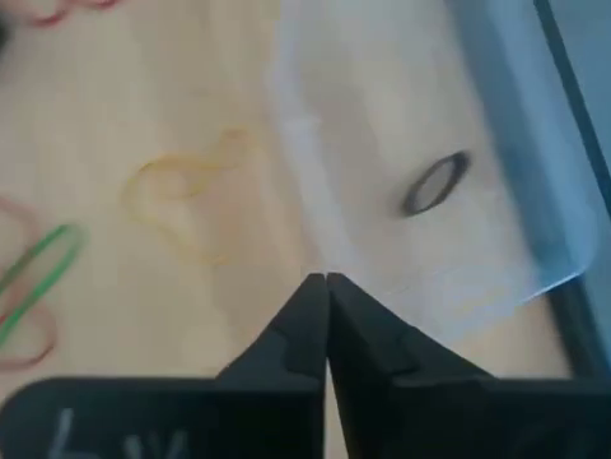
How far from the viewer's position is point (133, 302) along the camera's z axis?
0.232 m

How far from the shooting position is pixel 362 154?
0.959ft

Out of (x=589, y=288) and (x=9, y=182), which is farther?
(x=589, y=288)

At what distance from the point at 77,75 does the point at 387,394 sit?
254 mm

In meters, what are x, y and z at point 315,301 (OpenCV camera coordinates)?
(0.002, 0.015, 0.089)

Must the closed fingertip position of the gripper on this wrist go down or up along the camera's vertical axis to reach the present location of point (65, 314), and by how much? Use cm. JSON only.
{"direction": "down", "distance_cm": 2.8}

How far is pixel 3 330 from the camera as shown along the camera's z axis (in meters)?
0.208

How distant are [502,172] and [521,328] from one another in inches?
4.75

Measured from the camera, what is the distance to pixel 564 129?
0.363 meters

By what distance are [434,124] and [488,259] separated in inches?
4.32

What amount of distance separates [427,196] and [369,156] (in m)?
0.053

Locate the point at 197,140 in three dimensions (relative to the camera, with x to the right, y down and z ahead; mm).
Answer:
(-67, -55, 255)

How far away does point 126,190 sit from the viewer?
237mm

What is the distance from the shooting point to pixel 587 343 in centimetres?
34.6

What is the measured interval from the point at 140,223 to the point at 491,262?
25.4 cm

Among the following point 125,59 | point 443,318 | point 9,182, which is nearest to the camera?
point 9,182

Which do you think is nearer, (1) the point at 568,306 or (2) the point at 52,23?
(2) the point at 52,23

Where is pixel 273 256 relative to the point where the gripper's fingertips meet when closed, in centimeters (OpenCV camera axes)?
(-2.4, -0.1, 15.4)

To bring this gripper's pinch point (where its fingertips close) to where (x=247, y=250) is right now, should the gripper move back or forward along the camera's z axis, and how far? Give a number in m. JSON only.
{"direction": "forward", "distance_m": 0.149}

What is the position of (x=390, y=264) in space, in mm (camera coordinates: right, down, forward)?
(58, 24, 291)

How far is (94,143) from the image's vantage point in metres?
0.233

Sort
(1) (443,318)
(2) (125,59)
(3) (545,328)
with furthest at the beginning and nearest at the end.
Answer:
(3) (545,328) → (1) (443,318) → (2) (125,59)

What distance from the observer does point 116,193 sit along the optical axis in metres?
0.235

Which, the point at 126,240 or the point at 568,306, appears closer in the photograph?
the point at 126,240

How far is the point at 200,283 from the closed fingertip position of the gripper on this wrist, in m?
0.153

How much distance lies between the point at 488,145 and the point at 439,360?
307 millimetres

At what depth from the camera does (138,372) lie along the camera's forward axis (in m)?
0.229
